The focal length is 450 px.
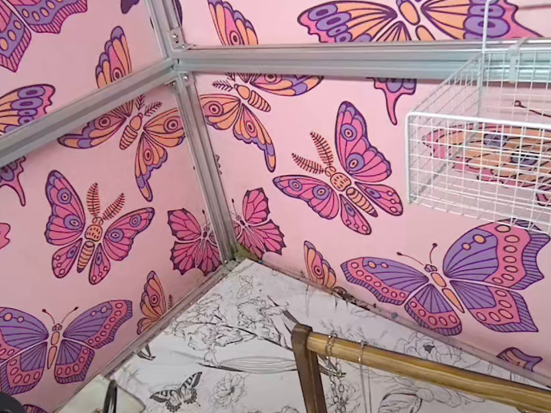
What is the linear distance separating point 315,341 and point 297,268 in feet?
1.62

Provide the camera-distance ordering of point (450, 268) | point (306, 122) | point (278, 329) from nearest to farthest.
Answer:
1. point (450, 268)
2. point (306, 122)
3. point (278, 329)

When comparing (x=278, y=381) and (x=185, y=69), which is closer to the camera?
(x=278, y=381)

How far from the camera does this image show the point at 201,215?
954 mm

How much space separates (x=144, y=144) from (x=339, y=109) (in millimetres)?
362

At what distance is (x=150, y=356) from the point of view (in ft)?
2.52

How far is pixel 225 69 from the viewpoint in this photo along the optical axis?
2.416 feet

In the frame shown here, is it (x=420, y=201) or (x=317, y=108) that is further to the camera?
(x=317, y=108)

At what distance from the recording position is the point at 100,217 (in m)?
0.77

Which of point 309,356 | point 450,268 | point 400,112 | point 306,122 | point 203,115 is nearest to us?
point 309,356

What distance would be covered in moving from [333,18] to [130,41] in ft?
1.16

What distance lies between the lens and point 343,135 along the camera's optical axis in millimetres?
688

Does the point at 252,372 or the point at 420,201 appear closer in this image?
the point at 420,201

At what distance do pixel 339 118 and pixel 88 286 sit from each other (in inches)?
19.91

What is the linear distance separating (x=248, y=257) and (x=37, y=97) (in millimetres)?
517

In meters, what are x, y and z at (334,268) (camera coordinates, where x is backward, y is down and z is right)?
(-0.827, 0.108, 0.105)

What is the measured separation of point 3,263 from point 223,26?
0.49 m

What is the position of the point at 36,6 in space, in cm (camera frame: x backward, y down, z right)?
(-64.8, -26.3, -34.2)

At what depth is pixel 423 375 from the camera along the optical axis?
36.4cm

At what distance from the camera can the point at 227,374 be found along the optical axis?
0.71m

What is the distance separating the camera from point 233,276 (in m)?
0.91

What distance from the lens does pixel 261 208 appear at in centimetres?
89.5

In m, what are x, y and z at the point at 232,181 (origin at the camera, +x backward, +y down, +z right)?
(-0.914, -0.044, -0.091)
